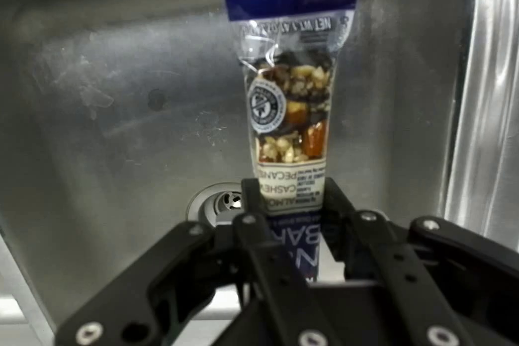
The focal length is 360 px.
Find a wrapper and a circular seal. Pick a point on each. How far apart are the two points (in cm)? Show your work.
Wrapper: pixel (290, 21), depth ~ 11.6 cm
Circular seal: pixel (266, 98), depth ~ 13.0 cm
Offset in the image plane ~ 2.3 cm
Depth offset = 13.0 - 11.6 = 1.4 cm
Straight-line distance = sqrt(offset in the image plane**2 + depth offset**2) = sqrt(2.3**2 + 1.4**2) = 2.7 cm
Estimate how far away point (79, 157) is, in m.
0.412
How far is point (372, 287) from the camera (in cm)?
9.4
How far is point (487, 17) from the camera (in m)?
0.198
